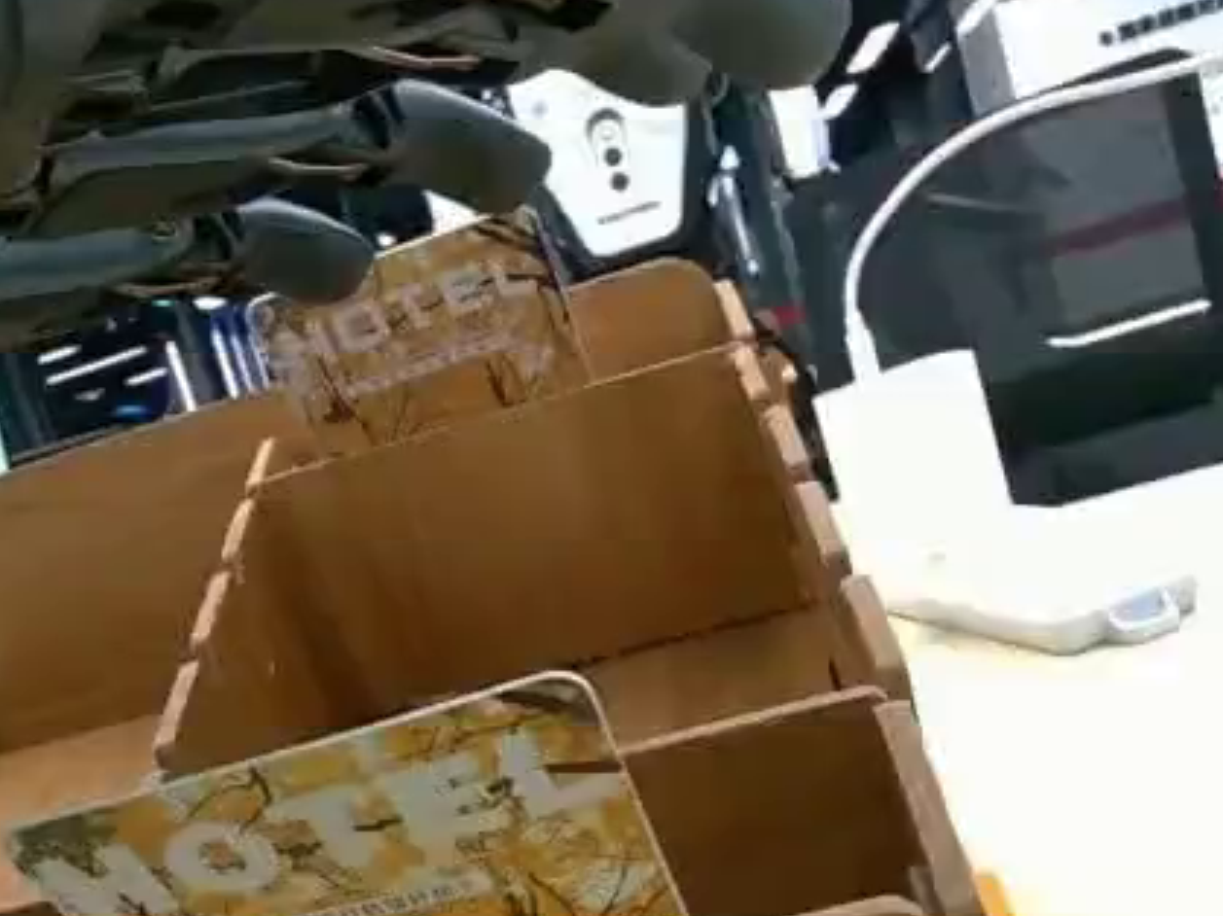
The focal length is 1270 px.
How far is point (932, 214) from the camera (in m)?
1.407
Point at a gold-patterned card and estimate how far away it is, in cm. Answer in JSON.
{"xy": [445, 342], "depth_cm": 22.4}
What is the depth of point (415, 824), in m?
0.107
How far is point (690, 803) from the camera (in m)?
0.143
